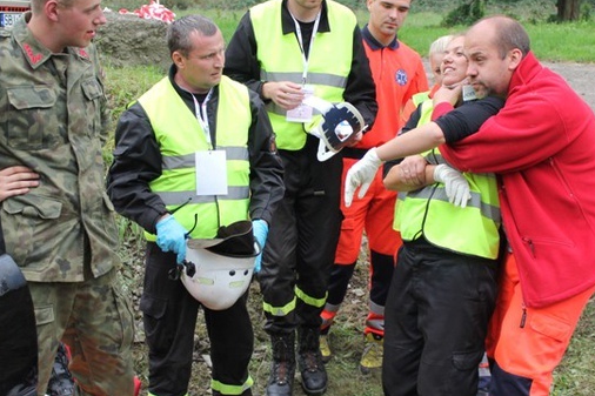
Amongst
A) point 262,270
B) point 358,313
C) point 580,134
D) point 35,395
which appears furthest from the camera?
point 358,313

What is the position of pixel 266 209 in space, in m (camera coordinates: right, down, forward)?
(-0.14, 0.05, 3.67)

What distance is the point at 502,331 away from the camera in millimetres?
3323

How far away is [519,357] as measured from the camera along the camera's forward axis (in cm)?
320

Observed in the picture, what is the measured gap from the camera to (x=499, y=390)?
3.24m

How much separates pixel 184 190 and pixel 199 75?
0.48 metres

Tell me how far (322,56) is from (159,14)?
496cm

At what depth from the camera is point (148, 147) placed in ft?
11.4

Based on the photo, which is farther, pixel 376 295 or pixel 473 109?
pixel 376 295

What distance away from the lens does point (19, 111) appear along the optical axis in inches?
118

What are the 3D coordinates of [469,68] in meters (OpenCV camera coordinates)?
(0.67, -0.50, 3.29)

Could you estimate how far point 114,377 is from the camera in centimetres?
338

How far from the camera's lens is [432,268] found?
3.41 m

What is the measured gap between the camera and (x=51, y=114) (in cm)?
308

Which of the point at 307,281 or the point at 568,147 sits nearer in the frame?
the point at 568,147

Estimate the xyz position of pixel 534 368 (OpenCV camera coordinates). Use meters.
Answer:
(0.89, 0.64, 3.17)

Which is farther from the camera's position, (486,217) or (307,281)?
(307,281)

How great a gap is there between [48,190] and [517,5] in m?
25.7

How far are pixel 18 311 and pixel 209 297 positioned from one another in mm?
1090

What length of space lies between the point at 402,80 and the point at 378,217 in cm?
82

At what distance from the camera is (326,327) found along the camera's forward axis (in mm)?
5013

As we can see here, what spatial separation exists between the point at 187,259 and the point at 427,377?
108 centimetres

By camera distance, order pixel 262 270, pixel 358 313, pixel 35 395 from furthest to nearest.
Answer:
pixel 358 313 → pixel 262 270 → pixel 35 395
